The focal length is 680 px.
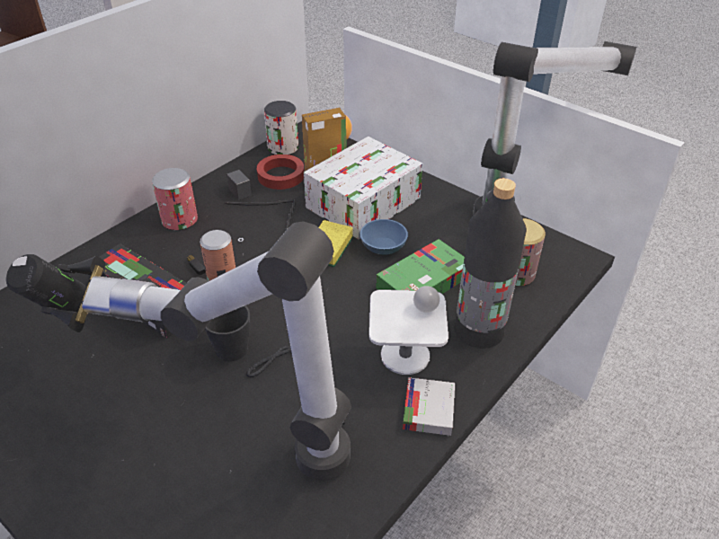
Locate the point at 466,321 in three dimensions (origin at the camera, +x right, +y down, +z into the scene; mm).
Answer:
(179, 87, 1149)

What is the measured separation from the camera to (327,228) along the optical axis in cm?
137.1

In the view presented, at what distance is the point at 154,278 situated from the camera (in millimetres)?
1190

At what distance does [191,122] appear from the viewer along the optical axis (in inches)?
57.55

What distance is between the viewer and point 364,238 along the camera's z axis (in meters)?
1.366

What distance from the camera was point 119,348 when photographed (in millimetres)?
1171

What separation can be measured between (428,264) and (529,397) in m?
0.780

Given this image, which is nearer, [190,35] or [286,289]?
[286,289]

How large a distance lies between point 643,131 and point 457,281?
498 mm

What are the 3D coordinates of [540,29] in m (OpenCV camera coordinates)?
(0.603, -0.800, 2.271)

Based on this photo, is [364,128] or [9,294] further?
[364,128]

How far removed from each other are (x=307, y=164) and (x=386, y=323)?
539mm

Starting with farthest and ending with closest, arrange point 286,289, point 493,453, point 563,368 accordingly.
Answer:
1. point 563,368
2. point 493,453
3. point 286,289

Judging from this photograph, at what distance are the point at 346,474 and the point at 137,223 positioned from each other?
73.8 cm

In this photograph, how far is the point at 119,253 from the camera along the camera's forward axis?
1.238 metres

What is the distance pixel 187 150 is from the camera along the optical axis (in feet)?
4.877

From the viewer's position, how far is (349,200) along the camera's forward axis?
4.419 feet
